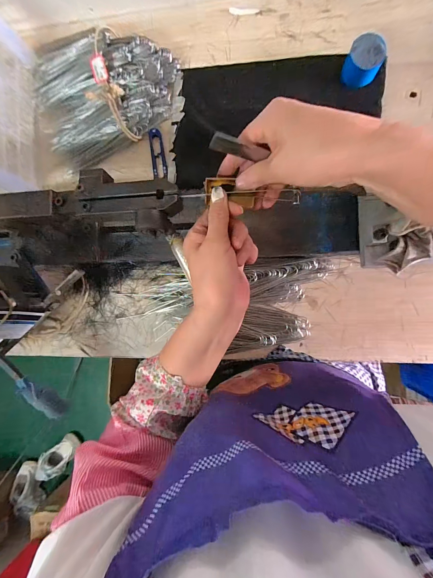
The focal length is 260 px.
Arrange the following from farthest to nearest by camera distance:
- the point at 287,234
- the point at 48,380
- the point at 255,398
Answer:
1. the point at 48,380
2. the point at 287,234
3. the point at 255,398

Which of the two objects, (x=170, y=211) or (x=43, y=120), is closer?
(x=170, y=211)

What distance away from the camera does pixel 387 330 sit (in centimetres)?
39.6

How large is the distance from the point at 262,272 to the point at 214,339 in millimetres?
168

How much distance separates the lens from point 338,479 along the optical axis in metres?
0.172

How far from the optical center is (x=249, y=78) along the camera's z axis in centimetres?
42.7

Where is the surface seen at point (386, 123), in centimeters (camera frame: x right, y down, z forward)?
(11.5, -11.2, 17.8)

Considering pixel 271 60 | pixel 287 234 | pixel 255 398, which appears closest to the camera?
pixel 255 398

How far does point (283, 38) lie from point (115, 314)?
0.526m

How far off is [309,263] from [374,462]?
26.8cm

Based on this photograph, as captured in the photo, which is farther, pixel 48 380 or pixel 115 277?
pixel 48 380

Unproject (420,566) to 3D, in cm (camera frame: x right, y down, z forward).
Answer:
(9.8, 13.4, 12.7)

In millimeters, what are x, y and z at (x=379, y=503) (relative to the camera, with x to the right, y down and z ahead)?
(96, 125, 154)

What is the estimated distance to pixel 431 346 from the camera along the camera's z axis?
382 millimetres

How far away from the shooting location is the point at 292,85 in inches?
16.31

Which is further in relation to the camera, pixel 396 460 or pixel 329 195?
pixel 329 195

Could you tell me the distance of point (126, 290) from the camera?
0.447m

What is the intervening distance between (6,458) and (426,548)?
1.547 meters

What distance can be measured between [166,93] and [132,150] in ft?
0.345

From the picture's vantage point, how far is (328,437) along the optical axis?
0.206 meters

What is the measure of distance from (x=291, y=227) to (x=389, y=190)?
0.181 meters

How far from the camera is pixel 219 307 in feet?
0.832

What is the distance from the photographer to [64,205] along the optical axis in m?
0.296
